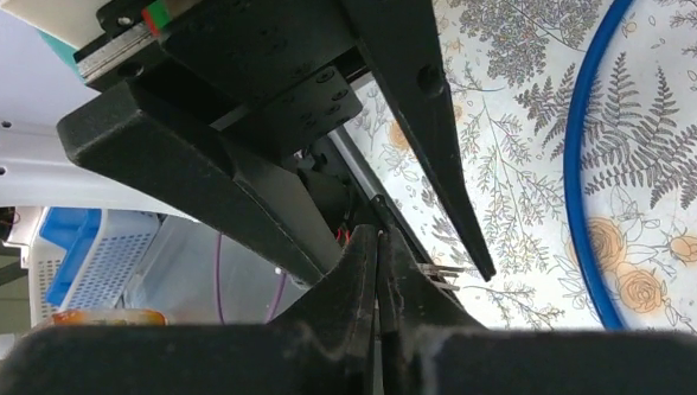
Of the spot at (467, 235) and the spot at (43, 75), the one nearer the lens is the spot at (467, 235).
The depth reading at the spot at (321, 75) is 6.3 inches.
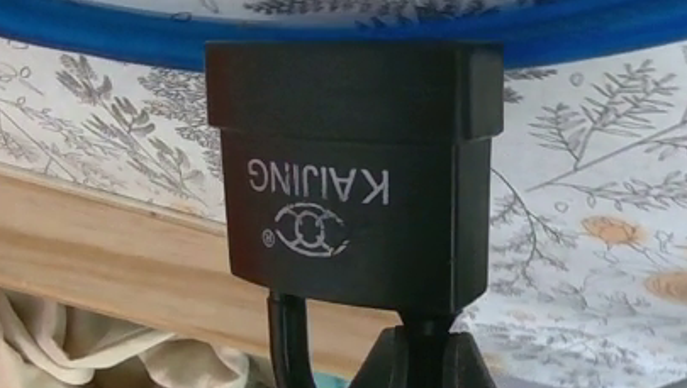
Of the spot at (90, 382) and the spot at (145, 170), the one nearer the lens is the spot at (145, 170).
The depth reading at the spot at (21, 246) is 13.3 inches.
